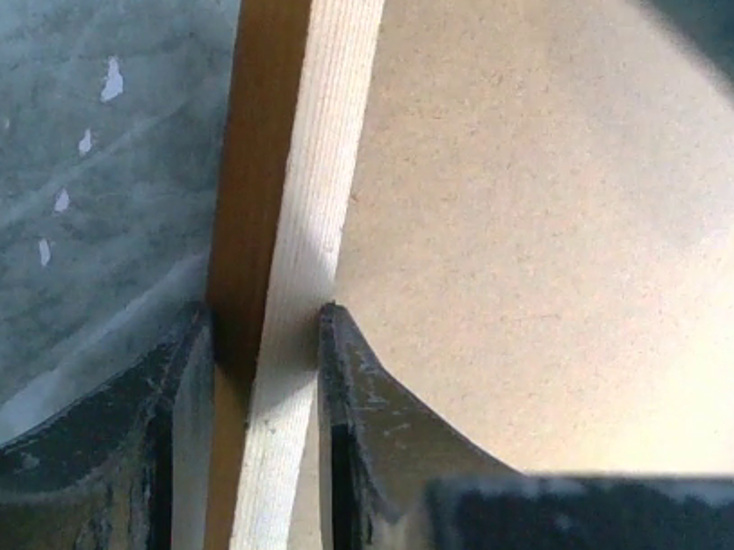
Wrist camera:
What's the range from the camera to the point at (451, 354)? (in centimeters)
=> The depth is 20 centimeters.
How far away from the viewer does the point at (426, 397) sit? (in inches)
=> Approximately 8 inches.
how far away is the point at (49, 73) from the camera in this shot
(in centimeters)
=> Looks like 11 centimeters.
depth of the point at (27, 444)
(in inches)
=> Approximately 3 inches.
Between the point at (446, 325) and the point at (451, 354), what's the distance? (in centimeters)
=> Roughly 1 centimeter in a straight line.
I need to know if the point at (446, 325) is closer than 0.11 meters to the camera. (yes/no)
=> No
